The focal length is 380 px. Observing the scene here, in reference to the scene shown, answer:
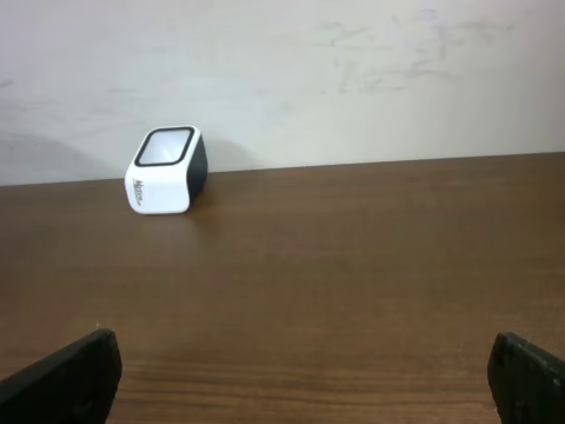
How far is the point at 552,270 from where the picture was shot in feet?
1.14

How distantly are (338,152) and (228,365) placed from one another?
402 millimetres

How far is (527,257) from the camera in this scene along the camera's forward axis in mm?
368

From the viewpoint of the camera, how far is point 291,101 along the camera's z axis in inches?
23.08

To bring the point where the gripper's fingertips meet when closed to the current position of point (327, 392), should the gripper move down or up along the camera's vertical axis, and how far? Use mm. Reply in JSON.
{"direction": "down", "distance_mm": 96}

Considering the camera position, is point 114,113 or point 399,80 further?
point 114,113

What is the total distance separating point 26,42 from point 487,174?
2.343 feet

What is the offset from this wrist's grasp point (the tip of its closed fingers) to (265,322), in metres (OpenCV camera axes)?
(-0.020, 0.064, 0.247)

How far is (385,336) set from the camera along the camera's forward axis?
0.31 meters

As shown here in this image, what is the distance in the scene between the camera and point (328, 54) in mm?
547

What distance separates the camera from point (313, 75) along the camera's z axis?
0.56 meters

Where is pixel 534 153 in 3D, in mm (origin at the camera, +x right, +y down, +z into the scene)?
(395, -91, 572)

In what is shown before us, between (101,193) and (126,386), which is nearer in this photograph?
(126,386)

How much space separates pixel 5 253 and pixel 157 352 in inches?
12.35

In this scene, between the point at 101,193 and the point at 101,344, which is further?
the point at 101,193

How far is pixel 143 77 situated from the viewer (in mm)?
595

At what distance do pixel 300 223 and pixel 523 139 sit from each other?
1.253 ft

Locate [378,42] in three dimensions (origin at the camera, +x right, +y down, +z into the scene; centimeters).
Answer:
(13.6, -23.9, 53.1)

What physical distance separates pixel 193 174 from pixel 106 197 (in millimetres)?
171

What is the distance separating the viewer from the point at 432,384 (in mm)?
266

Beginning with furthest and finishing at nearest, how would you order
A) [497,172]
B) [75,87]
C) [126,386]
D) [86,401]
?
[75,87], [497,172], [126,386], [86,401]

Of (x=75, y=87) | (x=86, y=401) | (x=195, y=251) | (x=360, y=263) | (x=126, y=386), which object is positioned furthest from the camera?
(x=75, y=87)

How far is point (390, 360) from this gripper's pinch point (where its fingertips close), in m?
0.22

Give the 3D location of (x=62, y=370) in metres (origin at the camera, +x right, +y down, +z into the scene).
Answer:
(-0.042, 0.031, 0.076)

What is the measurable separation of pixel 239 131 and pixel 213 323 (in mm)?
356

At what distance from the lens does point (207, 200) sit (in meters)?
0.57

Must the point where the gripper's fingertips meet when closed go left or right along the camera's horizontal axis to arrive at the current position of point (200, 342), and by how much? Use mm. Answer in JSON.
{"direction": "left", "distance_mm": 75}
